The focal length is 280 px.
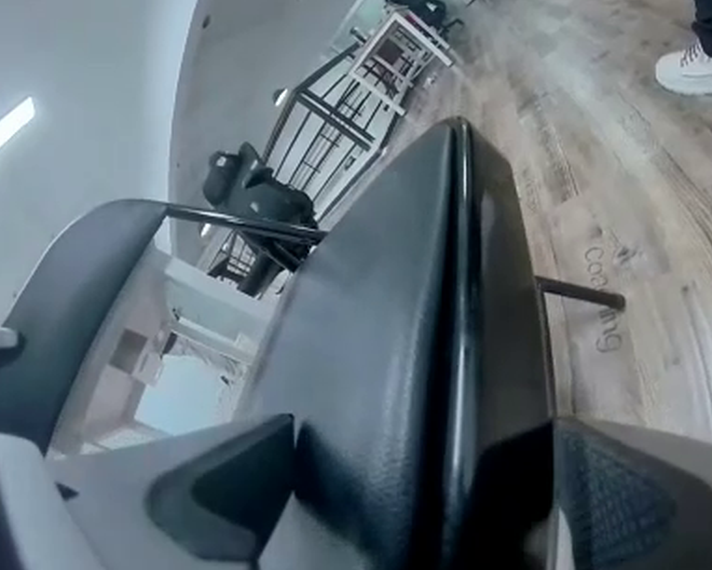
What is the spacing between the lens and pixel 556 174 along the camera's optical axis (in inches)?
22.04

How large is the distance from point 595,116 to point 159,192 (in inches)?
207.66

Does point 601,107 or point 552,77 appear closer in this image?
point 601,107

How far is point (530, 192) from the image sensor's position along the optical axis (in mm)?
621

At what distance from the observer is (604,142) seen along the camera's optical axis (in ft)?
1.477

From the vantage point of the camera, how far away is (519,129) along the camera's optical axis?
785mm

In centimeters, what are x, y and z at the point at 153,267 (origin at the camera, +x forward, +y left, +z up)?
(70.6, 54.7, 4.5)

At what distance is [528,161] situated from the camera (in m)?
0.675

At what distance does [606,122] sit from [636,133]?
11.0 cm

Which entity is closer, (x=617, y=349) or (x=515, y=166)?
(x=617, y=349)

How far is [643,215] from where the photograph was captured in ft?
1.075

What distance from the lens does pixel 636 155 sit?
0.367 meters

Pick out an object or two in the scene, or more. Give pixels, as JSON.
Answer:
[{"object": "seat", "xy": [422, 373]}, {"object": "backrest", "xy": [77, 306]}]

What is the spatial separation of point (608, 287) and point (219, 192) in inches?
79.11

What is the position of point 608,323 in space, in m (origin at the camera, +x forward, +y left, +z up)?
(0.333, -0.395, -0.064)

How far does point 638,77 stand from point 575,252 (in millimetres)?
565

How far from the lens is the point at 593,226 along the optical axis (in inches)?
16.52

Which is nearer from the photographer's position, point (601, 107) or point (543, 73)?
point (601, 107)
